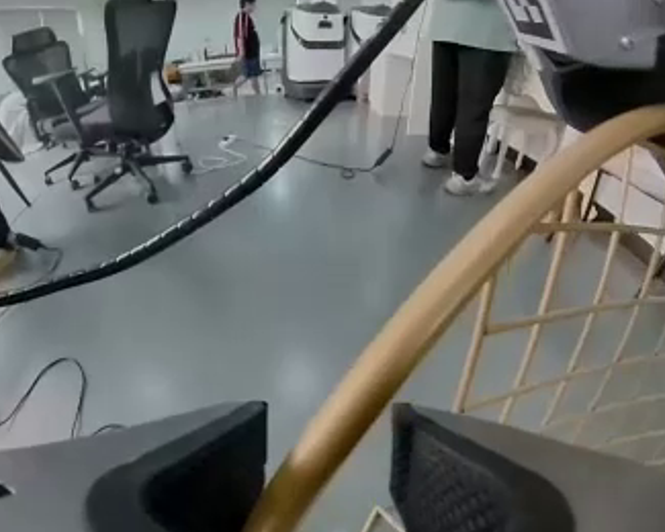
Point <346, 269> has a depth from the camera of 46.8 inches.
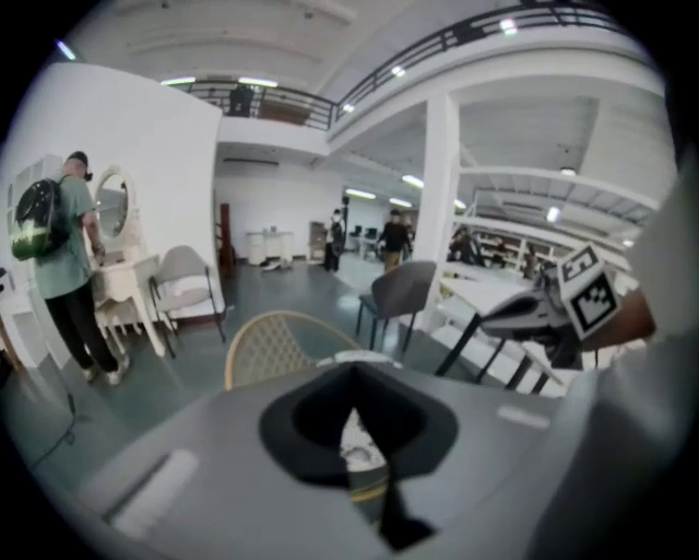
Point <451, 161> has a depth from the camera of 45.8 inches.
